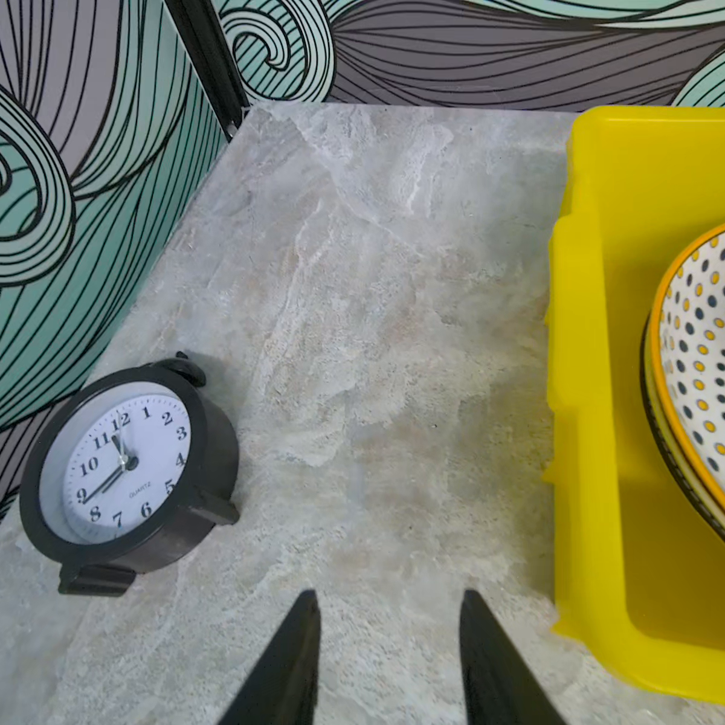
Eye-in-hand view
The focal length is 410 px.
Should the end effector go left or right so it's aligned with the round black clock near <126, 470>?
That's left.

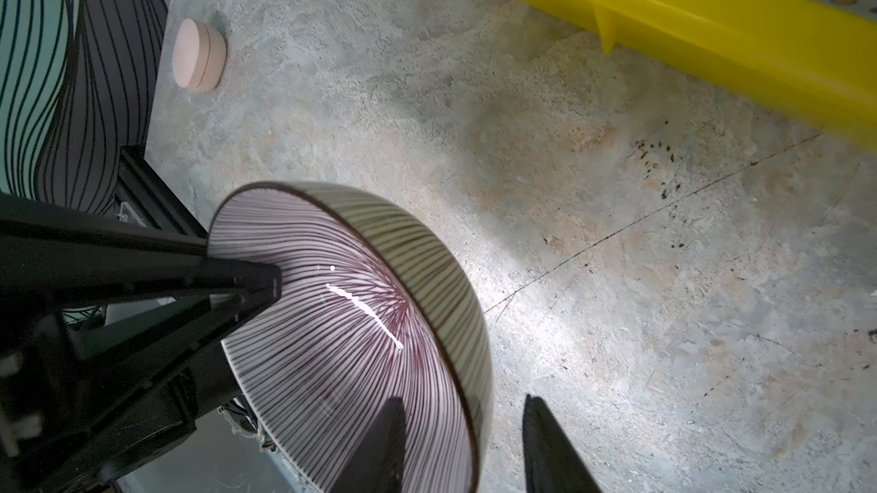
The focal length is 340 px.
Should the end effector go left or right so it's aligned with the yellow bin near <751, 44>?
That's right.

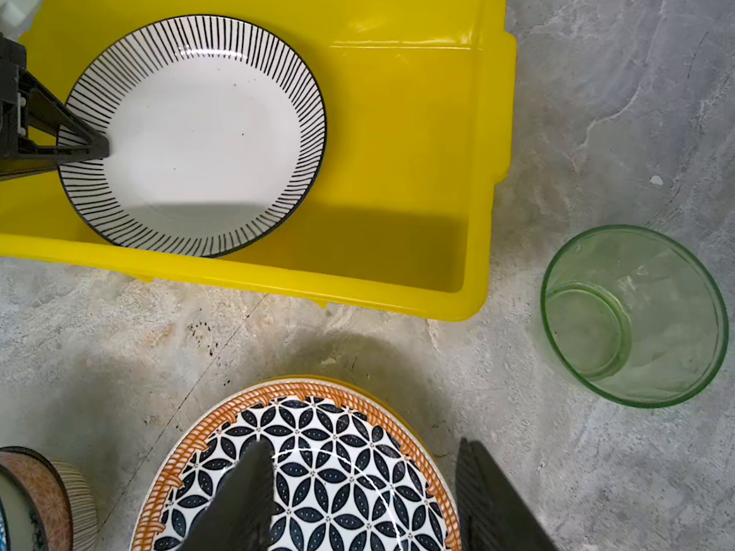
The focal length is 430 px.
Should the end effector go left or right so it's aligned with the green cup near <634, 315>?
That's right.

